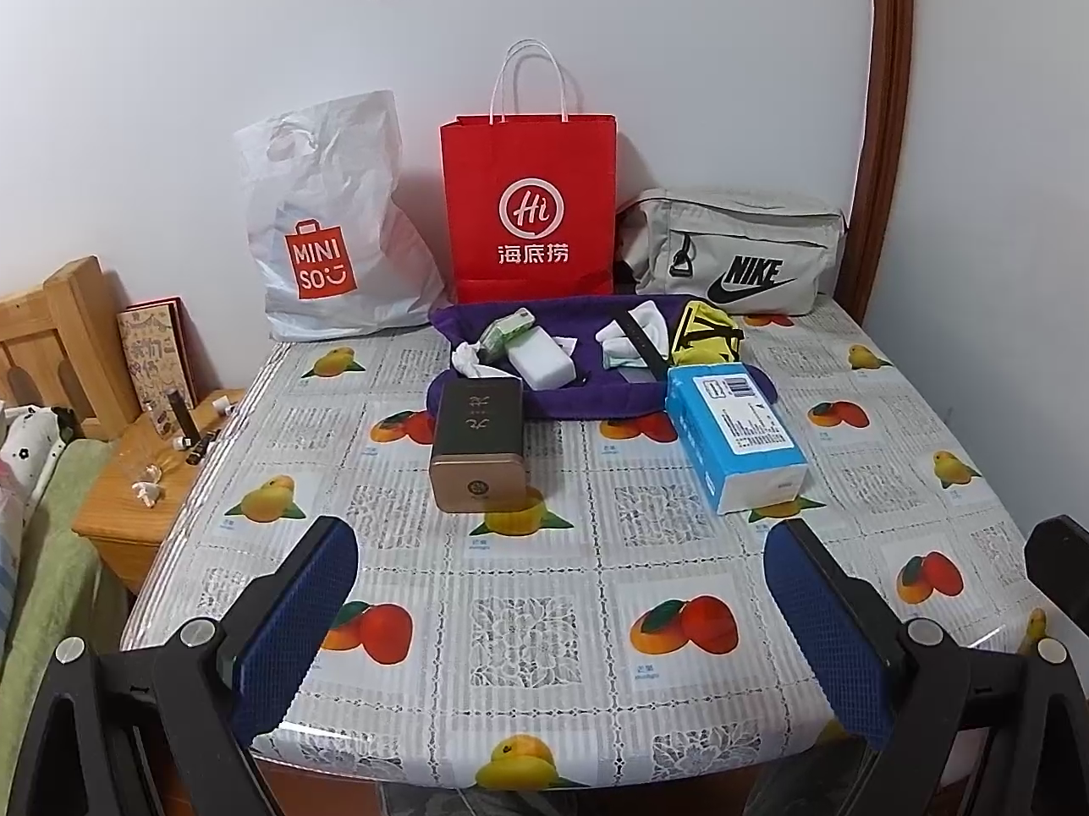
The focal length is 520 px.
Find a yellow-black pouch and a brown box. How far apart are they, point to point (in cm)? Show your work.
Yellow-black pouch: at (707, 332), depth ≈ 60.4 cm
Brown box: at (479, 455), depth ≈ 42.5 cm
Offset across the image ≈ 27.1 cm
Depth offset = 60.4 − 42.5 = 17.9 cm
Total distance = √(offset across the image² + depth offset²) = √(27.1² + 17.9²) = 32.5 cm
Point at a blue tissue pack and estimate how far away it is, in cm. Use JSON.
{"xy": [735, 434], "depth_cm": 45.4}
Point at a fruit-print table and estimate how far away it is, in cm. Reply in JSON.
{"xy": [536, 637], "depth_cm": 35.3}
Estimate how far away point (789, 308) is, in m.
0.761
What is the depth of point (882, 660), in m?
0.061
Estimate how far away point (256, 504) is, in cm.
44.0
